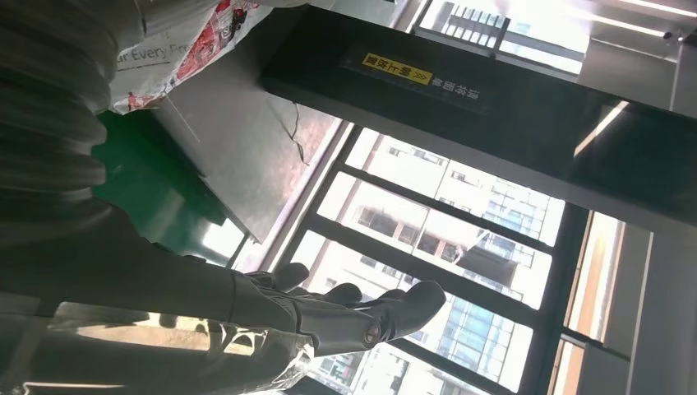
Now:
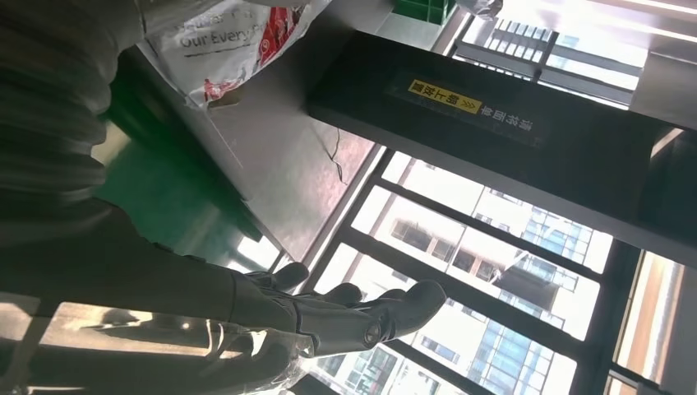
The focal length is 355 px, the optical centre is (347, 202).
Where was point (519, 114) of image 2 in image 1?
[467, 84]
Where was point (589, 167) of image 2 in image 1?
[532, 132]
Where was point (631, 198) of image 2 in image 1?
[568, 159]
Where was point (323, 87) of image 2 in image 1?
[278, 62]
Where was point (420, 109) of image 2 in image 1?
[375, 82]
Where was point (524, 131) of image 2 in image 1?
[472, 100]
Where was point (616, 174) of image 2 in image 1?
[555, 137]
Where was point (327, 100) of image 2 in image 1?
[283, 75]
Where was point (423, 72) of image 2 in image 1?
[377, 46]
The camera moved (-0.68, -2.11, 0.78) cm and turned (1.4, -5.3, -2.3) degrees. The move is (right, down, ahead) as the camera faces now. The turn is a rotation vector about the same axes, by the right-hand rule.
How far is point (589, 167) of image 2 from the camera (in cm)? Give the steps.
Same point in image 1: (532, 132)
Lens distortion: small
Corrected for the turn = (532, 132) rotated by (-1.4, 5.3, 2.3) degrees = (578, 146)
Parallax in y = 146 − 167 = -21 px
Pixels from centre = 146 − 202 = -56 px
Depth = (focal length × move down − pixels from centre × move ahead) / parallax = (355 × (-2.11) − (-56) × 0.78) / (-21) = (-749.05 − (-43.68)) / (-21) = -705.37 / (-21) = 33.6 cm
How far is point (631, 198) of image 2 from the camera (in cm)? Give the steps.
Same point in image 1: (568, 159)
Lens distortion: small
Corrected for the turn = (568, 159) rotated by (-1.4, 5.3, 2.3) degrees = (617, 175)
Parallax in y = 175 − 198 = -23 px
Pixels from centre = 175 − 202 = -27 px
Depth = (focal length × move down − pixels from centre × move ahead) / parallax = (355 × (-2.11) − (-27) × 0.78) / (-23) = (-749.05 − (-21.06)) / (-23) = -727.99 / (-23) = 31.7 cm
